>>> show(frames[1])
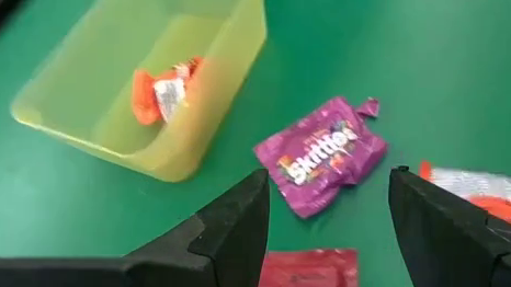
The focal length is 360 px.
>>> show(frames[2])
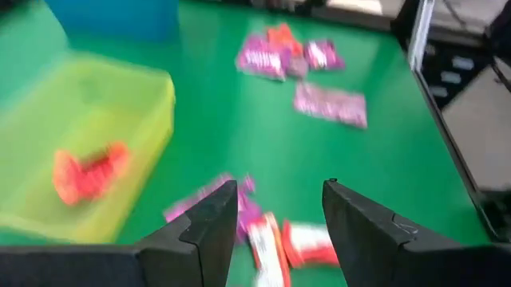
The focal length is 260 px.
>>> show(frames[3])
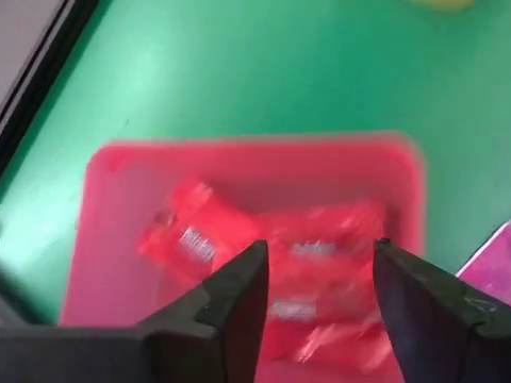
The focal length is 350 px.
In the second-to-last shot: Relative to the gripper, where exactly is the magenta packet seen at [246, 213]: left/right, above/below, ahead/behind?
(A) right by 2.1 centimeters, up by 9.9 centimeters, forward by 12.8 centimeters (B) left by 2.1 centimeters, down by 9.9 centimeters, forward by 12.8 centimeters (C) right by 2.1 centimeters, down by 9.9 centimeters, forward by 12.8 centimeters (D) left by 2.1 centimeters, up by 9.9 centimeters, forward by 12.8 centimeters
(B) left by 2.1 centimeters, down by 9.9 centimeters, forward by 12.8 centimeters

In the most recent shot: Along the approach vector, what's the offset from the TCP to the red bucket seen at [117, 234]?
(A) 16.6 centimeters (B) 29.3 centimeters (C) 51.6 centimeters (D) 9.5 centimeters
(D) 9.5 centimeters

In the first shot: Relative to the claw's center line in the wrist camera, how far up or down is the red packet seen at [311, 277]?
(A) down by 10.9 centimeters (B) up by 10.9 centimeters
(A) down by 10.9 centimeters

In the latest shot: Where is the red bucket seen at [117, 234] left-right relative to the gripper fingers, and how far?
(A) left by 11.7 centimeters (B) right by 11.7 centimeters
(A) left by 11.7 centimeters

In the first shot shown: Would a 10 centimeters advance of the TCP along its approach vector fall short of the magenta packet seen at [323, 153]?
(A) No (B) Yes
(B) Yes

